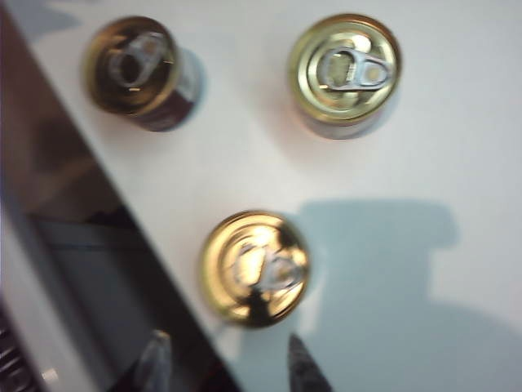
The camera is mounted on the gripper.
the top can at (345, 59) z-depth (millimetres) ... 185
grip width for the top can at (345, 59) (millimetres) ... 54
the lid at (254, 271) width, estimated (millimetres) ... 52
camera range to the lid at (254, 271) (millimetres) ... 181
